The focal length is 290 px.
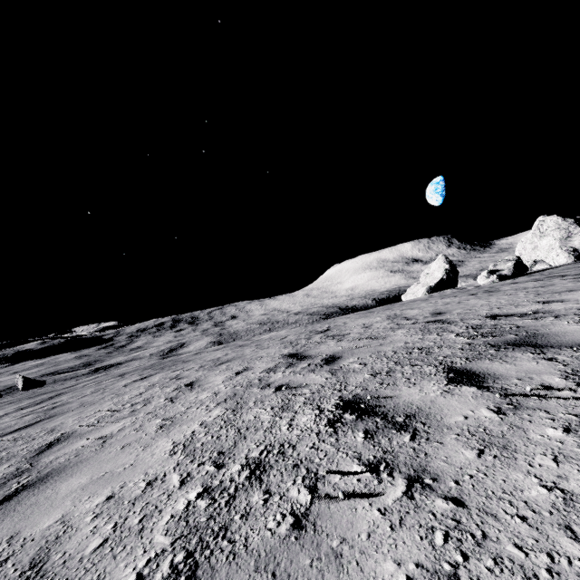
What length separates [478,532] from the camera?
110cm

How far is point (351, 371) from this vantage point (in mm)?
3703

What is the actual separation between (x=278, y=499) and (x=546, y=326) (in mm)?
4009

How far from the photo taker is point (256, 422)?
2.73 metres

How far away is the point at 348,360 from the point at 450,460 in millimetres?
2830

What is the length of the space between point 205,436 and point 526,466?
7.79ft

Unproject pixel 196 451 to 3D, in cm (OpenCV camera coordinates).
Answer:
(-78, 135, 242)

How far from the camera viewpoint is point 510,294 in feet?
24.9

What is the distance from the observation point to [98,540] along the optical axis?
5.27ft

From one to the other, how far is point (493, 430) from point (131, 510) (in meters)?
2.25

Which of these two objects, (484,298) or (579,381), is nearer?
(579,381)

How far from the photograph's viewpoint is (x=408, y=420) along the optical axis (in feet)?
6.72

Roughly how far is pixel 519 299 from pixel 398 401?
5732 mm

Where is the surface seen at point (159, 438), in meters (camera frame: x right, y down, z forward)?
(-1.34, 1.51, 2.96)

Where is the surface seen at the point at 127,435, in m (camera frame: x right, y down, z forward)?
(-1.88, 1.68, 3.34)

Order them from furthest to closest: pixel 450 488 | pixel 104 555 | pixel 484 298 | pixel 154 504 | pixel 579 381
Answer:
pixel 484 298 > pixel 579 381 > pixel 154 504 > pixel 104 555 > pixel 450 488

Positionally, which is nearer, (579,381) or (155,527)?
(155,527)

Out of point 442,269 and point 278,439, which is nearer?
point 278,439

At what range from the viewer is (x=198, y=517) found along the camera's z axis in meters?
1.60

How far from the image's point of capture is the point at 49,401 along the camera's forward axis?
8492 mm

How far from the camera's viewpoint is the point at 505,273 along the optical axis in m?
15.8

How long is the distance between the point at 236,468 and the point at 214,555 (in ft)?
2.25

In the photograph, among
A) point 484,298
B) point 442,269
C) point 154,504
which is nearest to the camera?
point 154,504
